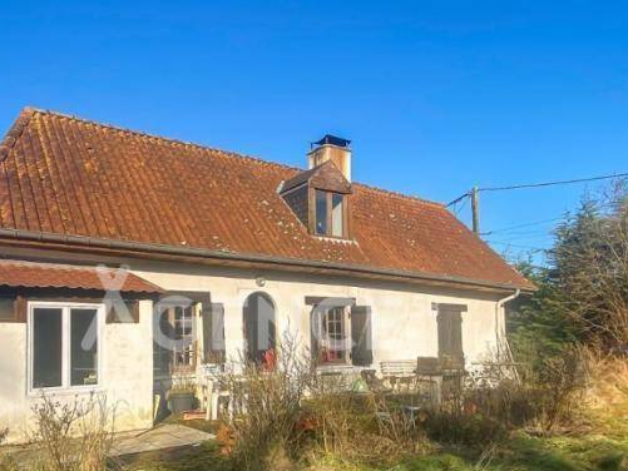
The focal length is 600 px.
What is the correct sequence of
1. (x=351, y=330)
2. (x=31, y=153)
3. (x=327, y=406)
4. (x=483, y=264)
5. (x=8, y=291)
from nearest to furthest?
(x=327, y=406)
(x=8, y=291)
(x=31, y=153)
(x=351, y=330)
(x=483, y=264)

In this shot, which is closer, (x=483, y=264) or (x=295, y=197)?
(x=295, y=197)

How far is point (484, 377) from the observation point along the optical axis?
26.8 ft

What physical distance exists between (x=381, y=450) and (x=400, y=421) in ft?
1.93

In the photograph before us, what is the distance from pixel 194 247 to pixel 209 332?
170cm

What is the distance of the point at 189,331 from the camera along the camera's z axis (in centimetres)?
1125

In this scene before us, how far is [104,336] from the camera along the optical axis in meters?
9.05

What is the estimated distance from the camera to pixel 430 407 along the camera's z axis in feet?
24.2

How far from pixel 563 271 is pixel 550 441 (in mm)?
9397

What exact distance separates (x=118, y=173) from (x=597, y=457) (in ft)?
31.2

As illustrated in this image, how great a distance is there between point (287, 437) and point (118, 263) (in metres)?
5.34

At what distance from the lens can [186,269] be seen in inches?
427

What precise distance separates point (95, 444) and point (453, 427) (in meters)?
4.25

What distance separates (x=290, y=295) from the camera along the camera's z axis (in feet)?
41.0

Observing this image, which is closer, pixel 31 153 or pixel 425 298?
pixel 31 153

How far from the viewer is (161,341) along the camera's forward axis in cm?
1054

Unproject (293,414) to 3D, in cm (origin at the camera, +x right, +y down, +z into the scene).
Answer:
(-22, 192, 617)

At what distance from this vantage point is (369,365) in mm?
13703

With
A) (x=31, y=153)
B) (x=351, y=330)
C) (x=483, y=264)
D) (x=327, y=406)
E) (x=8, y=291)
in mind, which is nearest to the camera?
(x=327, y=406)

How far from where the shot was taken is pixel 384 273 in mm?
13821

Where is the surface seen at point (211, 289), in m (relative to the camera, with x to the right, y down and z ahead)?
(-1.99, 1.08, 11.19)

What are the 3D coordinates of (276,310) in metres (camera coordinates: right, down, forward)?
(-0.81, 1.59, 12.26)

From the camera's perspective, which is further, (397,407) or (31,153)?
(31,153)
